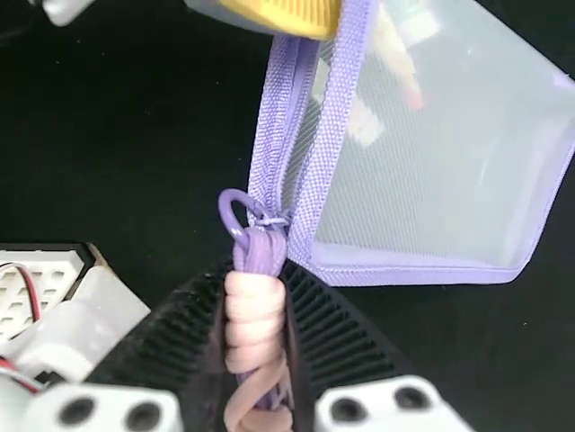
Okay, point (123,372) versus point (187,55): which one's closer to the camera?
Point (123,372)
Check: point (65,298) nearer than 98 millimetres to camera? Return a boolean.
False
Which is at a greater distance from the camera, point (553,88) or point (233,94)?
Point (553,88)
